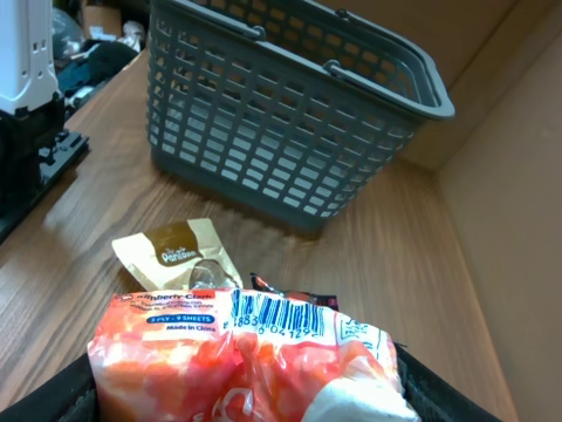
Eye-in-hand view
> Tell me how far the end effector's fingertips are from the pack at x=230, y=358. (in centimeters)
1.9
